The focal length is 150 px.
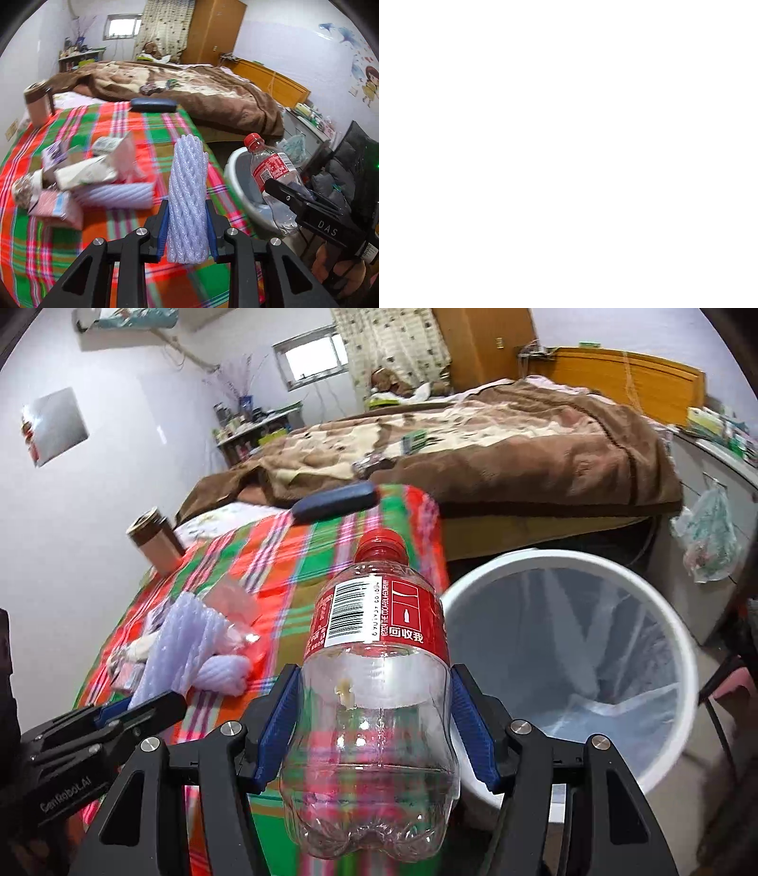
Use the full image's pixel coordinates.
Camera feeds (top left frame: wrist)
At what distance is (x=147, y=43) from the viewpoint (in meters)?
1.759

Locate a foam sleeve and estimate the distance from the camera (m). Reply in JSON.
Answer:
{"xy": [188, 197], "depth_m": 0.110}

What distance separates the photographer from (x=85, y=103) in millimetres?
507

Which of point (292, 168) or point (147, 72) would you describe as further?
point (147, 72)

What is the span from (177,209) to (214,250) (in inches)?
1.78

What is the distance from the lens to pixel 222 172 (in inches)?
11.07

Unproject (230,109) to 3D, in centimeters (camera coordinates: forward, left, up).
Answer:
(76.3, -24.4, 32.1)

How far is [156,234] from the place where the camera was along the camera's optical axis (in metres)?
0.075

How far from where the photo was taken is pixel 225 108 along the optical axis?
0.745 m

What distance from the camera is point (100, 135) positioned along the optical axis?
27.8cm

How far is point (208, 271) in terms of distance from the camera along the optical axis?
0.147m

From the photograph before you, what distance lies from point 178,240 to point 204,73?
6.094 ft

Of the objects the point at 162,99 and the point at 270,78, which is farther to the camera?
the point at 270,78

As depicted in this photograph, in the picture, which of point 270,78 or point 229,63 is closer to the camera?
point 270,78

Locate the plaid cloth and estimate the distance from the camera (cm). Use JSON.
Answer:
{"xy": [147, 132], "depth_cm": 31.9}

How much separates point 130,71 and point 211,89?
0.712 meters

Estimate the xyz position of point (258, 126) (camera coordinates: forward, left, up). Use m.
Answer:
(0.876, -0.474, 0.269)

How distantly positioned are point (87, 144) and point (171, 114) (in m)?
0.249

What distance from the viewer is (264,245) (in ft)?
0.212
